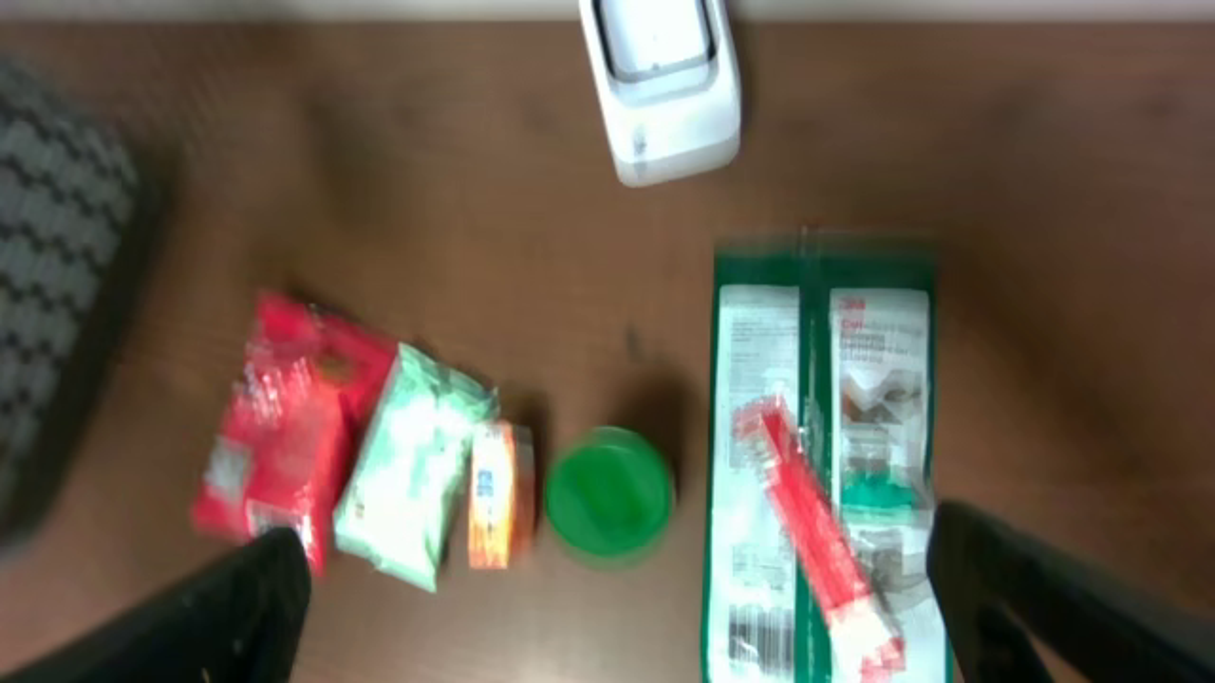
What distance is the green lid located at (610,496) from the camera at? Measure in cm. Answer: Looks like 32 centimetres.
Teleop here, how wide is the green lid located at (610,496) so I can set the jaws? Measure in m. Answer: 0.06 metres wide.
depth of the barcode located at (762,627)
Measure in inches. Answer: Roughly 14 inches from the viewpoint.
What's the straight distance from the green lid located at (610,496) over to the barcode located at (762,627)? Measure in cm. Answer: Roughly 13 centimetres in a straight line.
